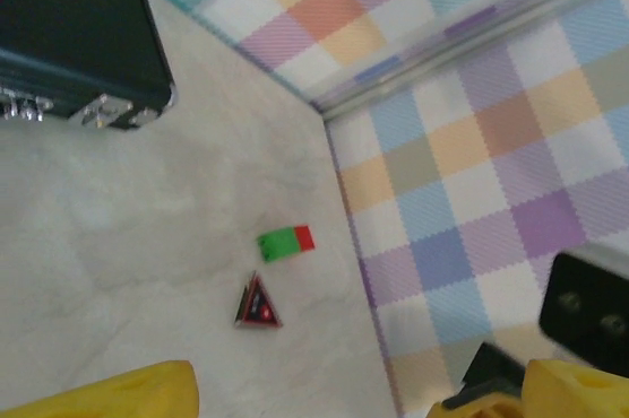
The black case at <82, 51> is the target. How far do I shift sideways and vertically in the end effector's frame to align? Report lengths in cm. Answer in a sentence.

To line the gripper up with the black case at <82, 51> in its own frame, it should move 17.3 centimeters left and 4.5 centimeters up.

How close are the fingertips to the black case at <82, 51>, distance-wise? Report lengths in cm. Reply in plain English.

Straight-line range from the fingertips to the black case at <82, 51>: 29.0 centimeters.

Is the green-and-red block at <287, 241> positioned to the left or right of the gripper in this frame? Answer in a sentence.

To bring the tool in line with the green-and-red block at <287, 241>, nudge it left.

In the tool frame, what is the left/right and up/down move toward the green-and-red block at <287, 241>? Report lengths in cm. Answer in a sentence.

The in-plane displacement from the gripper axis to the green-and-red block at <287, 241> amounts to 7.7 centimeters left and 17.5 centimeters down.

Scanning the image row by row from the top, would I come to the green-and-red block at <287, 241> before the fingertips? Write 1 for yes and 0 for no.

1.

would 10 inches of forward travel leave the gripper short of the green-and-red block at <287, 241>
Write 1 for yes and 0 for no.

1

